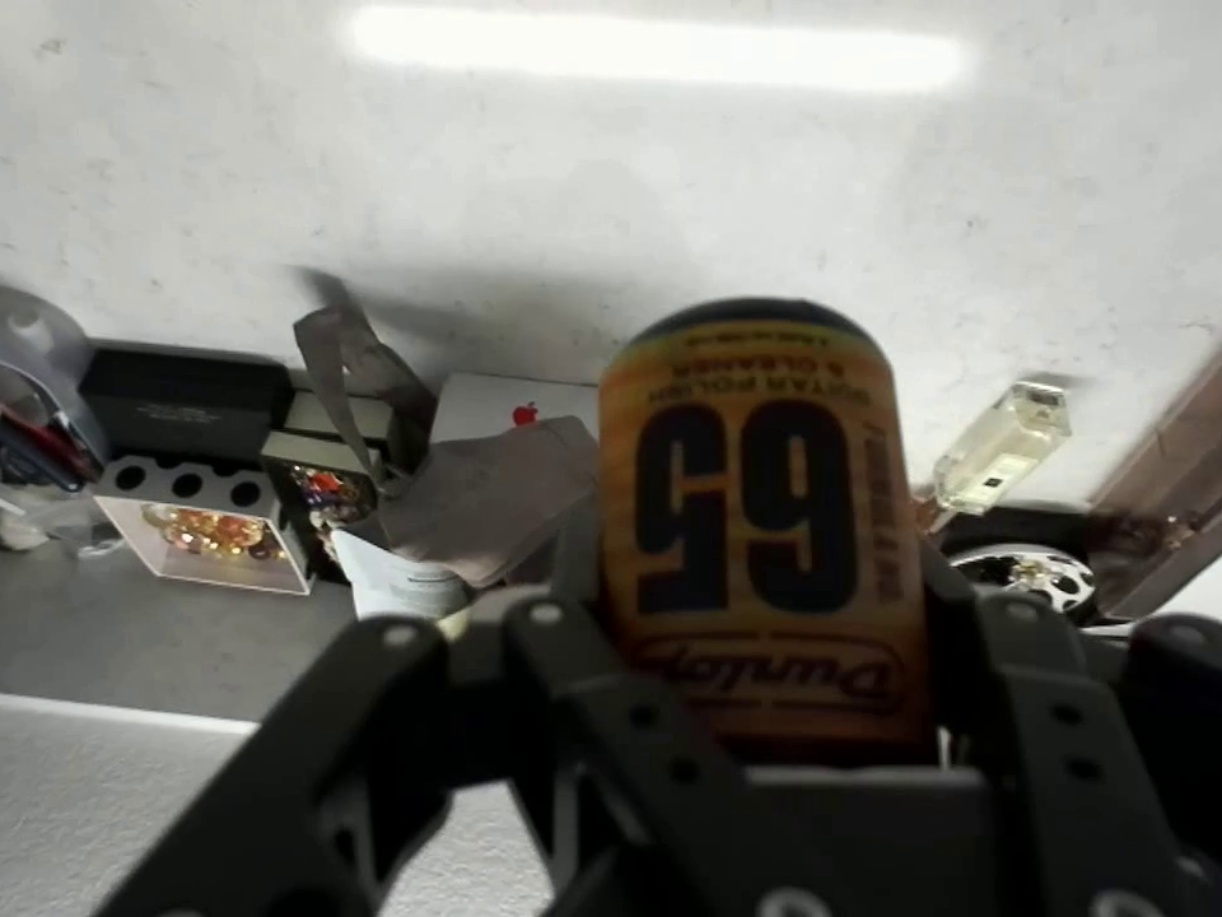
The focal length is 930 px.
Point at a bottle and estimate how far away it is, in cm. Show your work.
Location: (763, 497)
Edge pixels: (743, 300), (770, 750)
Span in the image = sqrt((770 - 743)^2 + (750 - 300)^2) = 451 px
Real span: about 6.7 cm
Distance from the camera = focal length * real span / span in the image = 930 * 6.7 / 451 = 13.8 cm
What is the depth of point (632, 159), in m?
0.378
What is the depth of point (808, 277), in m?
0.420
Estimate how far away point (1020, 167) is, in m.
0.359
